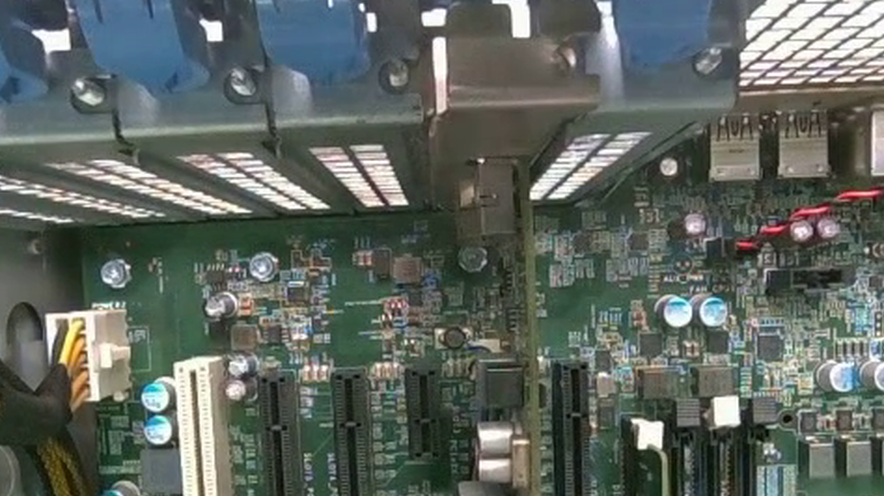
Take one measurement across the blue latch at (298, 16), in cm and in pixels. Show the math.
True size ≈ 1.2 cm
Opposite edges: (259, 23), (358, 7)
Apparent size = √((358 - 259)² + (23 - 7)²) = 100 px
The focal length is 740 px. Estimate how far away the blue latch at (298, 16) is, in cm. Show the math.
Distance from the camera = focal length × true size / apparent size = 740 × 1.2 / 100 = 8.9 cm
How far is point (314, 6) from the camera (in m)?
0.08
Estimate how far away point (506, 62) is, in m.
0.10
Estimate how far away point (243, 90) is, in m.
0.10
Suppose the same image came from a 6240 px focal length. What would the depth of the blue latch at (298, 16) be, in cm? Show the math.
Distance from the camera = focal length × true size / apparent size = 6240 × 1.2 / 100 = 74.9 cm
